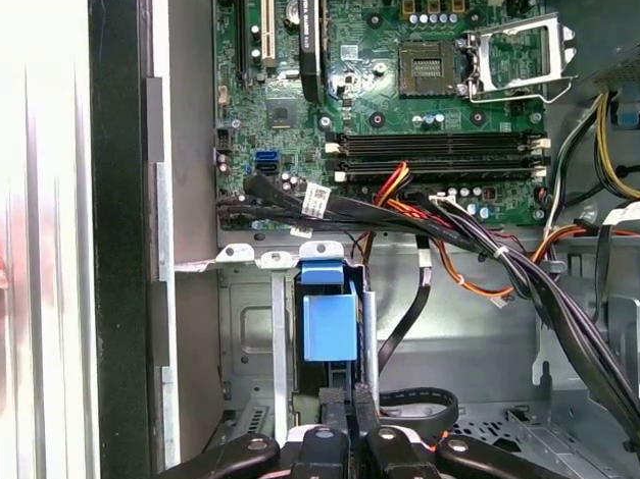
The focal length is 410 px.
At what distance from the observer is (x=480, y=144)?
29.5cm

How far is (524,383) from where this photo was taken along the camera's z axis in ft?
1.03

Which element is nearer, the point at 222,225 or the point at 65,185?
the point at 222,225

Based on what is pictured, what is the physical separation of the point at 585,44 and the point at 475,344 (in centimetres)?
22.3

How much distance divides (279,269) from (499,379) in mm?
243

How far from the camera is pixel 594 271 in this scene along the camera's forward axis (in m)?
0.23

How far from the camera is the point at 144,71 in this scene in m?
0.15

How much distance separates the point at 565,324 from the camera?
0.20 m

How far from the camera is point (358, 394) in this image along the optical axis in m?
0.15

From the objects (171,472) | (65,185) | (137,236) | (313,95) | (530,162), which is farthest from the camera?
(65,185)

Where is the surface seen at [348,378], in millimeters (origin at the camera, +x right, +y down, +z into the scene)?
(12, 57, 164)

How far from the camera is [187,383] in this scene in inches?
8.68

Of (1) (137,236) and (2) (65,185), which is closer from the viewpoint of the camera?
(1) (137,236)

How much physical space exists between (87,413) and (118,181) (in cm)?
26.1

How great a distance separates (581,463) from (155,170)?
0.952 ft

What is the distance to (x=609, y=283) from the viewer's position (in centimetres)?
23.3

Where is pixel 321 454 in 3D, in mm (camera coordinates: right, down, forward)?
(0, 54, 101)

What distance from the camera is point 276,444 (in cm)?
10.6

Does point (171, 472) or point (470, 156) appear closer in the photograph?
point (171, 472)

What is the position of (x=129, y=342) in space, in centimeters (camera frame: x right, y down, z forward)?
(-6.8, 3.7, 14.4)

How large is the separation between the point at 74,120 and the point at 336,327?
11.38 inches

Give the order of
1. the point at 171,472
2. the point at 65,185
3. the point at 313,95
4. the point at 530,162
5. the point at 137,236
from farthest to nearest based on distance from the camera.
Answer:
the point at 65,185 > the point at 530,162 > the point at 313,95 > the point at 137,236 > the point at 171,472

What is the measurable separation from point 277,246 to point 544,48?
241mm
